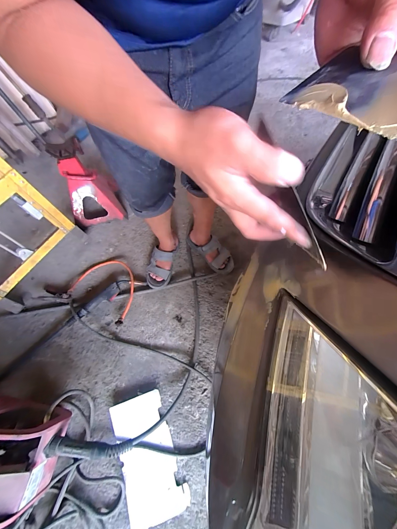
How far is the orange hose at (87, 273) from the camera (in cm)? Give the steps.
Endpoints: (71, 284), (125, 316)
Physical size ≈ 27.0 cm
Size in pixels = sqrt((125 - 71)^2 + (316 - 284)^2) = 63 px
Focal length ≈ 210 px
Distance from the camera = focal length * physical size / size in pixels = 210 * 27.0 / 63 = 90.0 cm
